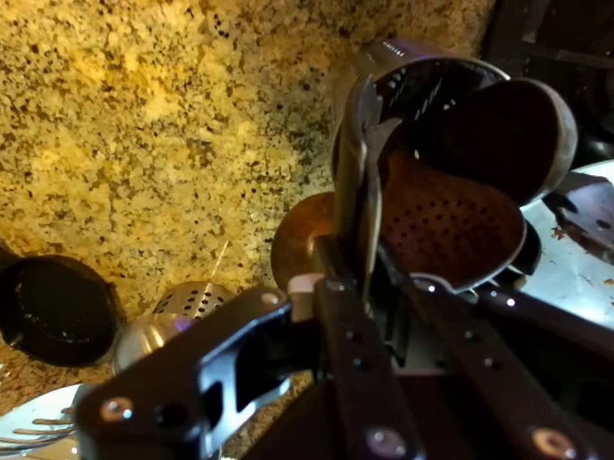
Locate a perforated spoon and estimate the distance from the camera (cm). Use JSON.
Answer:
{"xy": [446, 237], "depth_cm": 24.0}

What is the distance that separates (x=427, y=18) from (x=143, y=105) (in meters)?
0.281

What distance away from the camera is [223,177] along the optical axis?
0.493 meters

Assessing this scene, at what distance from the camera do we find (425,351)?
0.115m

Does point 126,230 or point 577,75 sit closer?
point 577,75

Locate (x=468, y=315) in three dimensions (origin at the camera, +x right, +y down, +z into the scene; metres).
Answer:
(0.037, 0.020, 0.111)

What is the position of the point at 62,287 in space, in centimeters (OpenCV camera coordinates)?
(-29.2, 6.8, 53.7)

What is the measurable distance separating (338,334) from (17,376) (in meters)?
0.602

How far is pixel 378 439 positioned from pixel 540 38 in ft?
1.442

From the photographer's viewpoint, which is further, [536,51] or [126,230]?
[126,230]

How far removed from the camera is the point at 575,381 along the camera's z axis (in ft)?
0.360

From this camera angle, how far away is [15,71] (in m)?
0.452

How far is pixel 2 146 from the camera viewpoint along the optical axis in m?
0.485

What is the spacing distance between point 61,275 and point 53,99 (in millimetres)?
201

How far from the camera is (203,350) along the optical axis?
0.098 meters

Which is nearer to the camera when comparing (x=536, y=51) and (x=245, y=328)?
(x=245, y=328)

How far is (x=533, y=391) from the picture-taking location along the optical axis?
0.083 m

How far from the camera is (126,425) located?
0.254 feet
